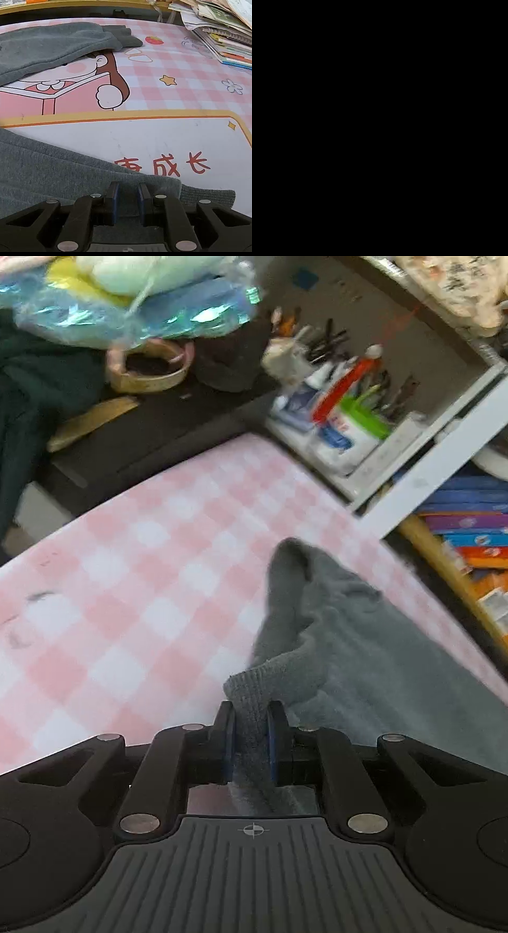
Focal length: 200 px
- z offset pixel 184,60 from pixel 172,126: 11 cm
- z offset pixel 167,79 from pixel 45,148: 13 cm
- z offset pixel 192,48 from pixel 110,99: 14 cm
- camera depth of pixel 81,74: 27 cm
